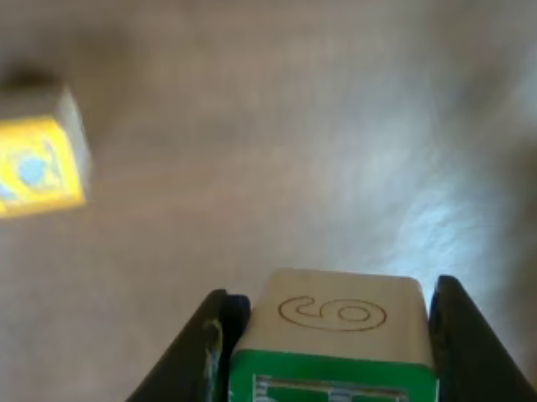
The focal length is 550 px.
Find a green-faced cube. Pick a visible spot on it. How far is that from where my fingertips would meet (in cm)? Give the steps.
Where the fingertips would meet: pixel (315, 320), depth ≈ 9.5 cm
Green-faced cube: pixel (332, 369), depth ≈ 7.4 cm
Ahead = object depth - fingertip depth = 7.4 - 9.5 = -2.1 cm
Right of the fingertips ≈ 0.3 cm
Down from the fingertips ≈ -0.1 cm
Total distance = √(ahead² + right² + down²) = √((-2.1)² + 0.3² + (-0.1)²) = 2.1 cm
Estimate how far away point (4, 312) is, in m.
0.233
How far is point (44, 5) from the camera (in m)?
0.189
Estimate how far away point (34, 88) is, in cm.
19.8
